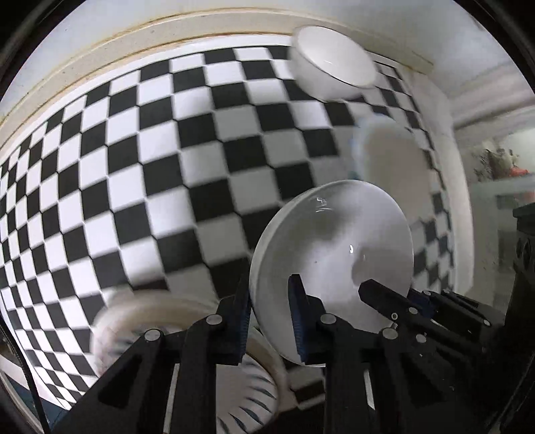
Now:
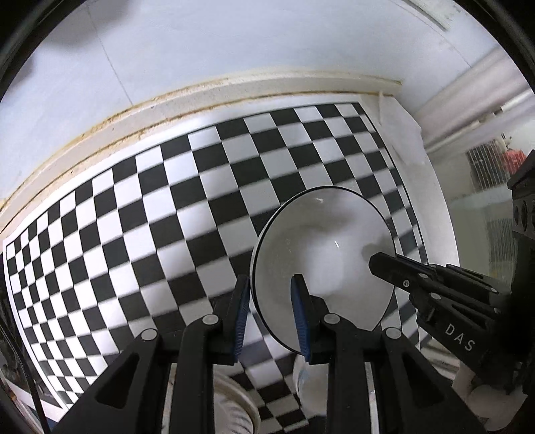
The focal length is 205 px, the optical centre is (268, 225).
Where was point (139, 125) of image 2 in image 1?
[174, 36]
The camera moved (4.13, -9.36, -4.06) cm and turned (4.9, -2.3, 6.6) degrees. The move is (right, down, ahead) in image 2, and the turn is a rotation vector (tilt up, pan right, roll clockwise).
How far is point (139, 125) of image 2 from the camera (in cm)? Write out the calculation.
In image 1: (174, 36)
Lens distortion: too large to triangulate
Depth by eye ≈ 25.6 cm
